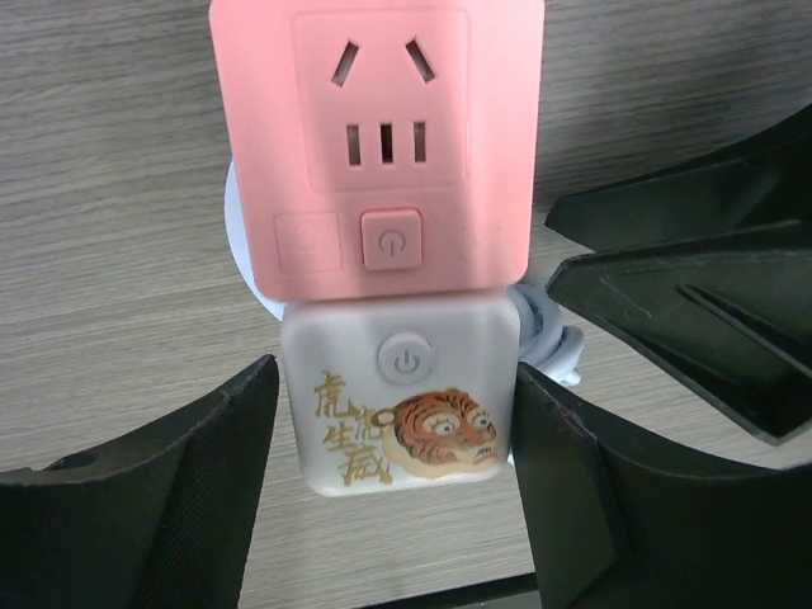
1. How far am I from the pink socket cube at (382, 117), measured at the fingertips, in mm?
79 mm
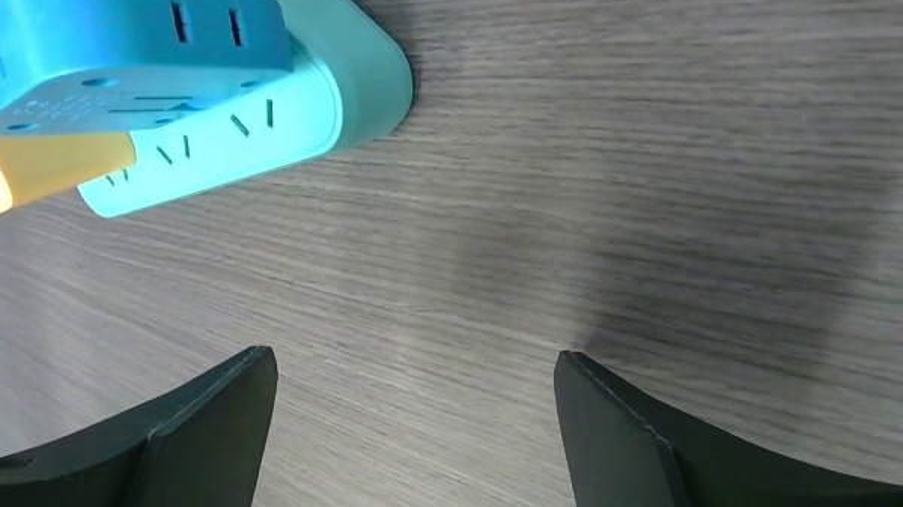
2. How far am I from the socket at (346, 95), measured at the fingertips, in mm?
67 mm
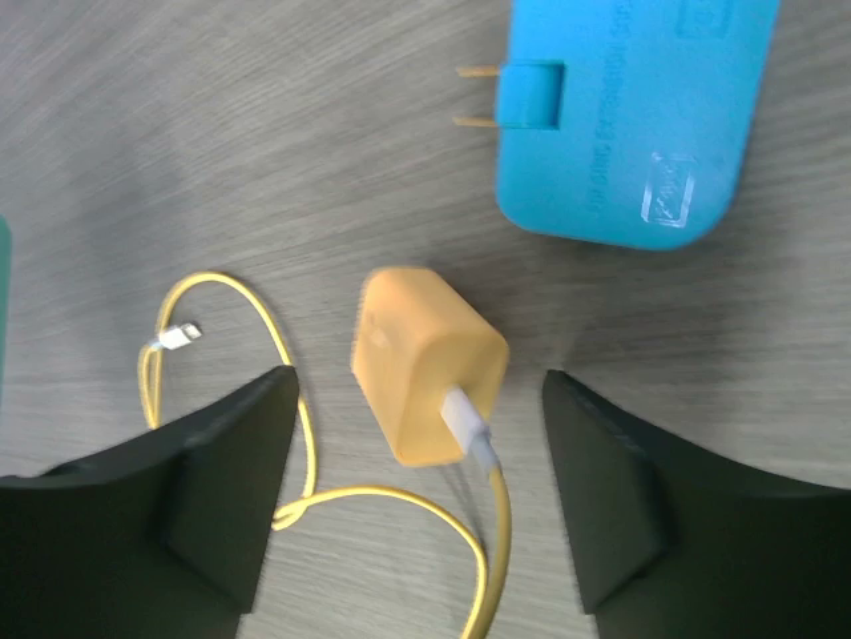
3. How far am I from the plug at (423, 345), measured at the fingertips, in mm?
27 mm
